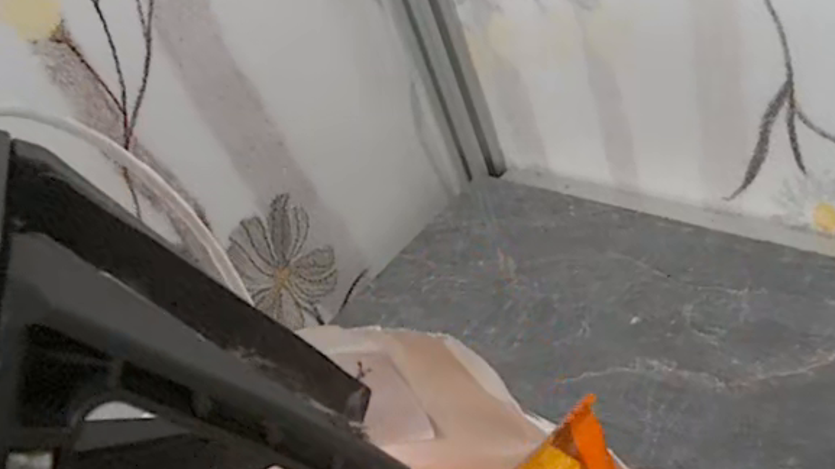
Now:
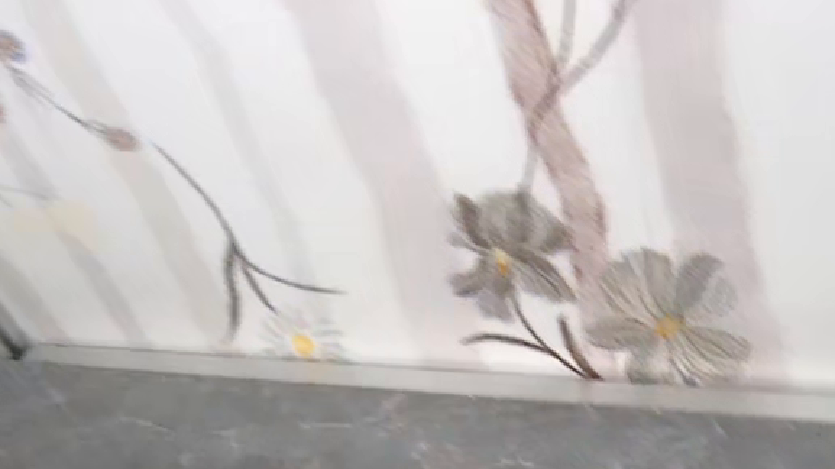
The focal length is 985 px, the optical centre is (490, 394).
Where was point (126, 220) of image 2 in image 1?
[671, 42]
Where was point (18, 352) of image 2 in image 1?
[496, 171]
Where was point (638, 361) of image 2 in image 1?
out of view
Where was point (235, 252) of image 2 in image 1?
[786, 96]
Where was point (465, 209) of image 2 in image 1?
out of view
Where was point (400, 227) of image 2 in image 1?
out of view
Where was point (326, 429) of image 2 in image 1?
out of view
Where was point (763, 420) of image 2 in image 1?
out of view
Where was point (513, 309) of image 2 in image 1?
out of view
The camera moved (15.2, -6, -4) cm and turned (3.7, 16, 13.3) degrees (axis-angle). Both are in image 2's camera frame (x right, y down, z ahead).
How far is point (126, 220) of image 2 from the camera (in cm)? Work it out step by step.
Match in image 1: (671, 42)
Lens distortion: small, but non-square pixels can throw off triangulation
Depth ≈ 71.7 cm
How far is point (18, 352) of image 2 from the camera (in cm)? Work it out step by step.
Match in image 1: (496, 171)
Lens distortion: small, but non-square pixels can throw off triangulation
Depth ≈ 86.6 cm
